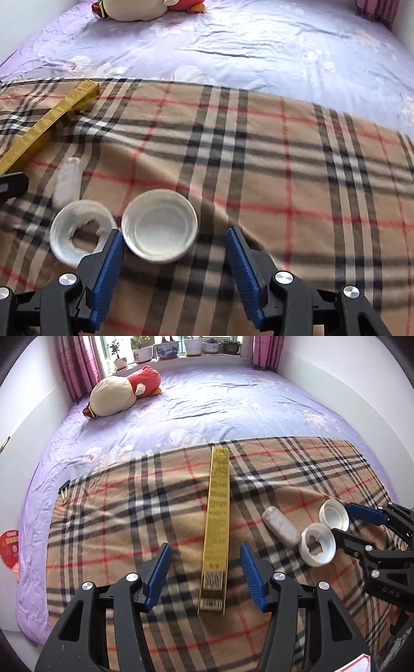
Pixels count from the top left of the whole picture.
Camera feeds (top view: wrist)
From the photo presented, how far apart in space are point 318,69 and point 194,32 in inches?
18.76

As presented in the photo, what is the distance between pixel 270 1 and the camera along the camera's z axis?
42.79 inches

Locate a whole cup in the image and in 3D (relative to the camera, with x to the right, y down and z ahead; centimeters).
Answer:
(160, 230), at (-2.5, 3.4, 12.5)

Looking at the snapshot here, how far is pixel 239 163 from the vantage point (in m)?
0.16

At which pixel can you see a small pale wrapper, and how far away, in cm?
(68, 179), 13.7 cm

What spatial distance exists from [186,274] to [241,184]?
0.07m

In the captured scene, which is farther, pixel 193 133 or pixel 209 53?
pixel 209 53

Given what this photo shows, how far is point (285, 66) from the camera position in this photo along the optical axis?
0.70 metres

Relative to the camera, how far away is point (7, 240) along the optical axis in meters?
0.12

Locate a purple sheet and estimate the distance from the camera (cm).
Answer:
(255, 33), 83.5 cm

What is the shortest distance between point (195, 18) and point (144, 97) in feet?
3.04

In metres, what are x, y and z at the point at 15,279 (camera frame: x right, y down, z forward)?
(-0.118, 0.071, 0.101)

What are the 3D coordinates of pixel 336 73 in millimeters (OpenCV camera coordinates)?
(465, -330, 709)

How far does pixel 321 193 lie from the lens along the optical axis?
0.486 feet

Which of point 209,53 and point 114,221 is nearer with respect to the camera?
point 114,221

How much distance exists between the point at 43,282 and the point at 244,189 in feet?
0.45

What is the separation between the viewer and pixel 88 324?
57 mm

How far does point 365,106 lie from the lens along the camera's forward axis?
2.016 ft

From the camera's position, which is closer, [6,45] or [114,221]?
[114,221]

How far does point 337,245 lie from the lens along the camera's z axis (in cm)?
12.6
